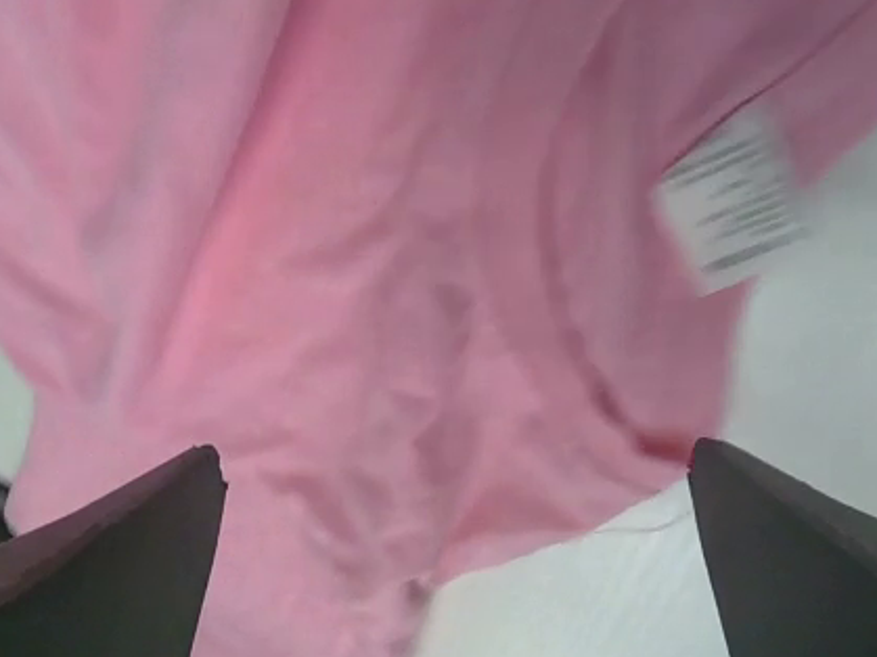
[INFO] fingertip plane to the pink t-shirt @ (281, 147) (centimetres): 11.8
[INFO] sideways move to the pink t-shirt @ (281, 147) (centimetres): left: 5.1
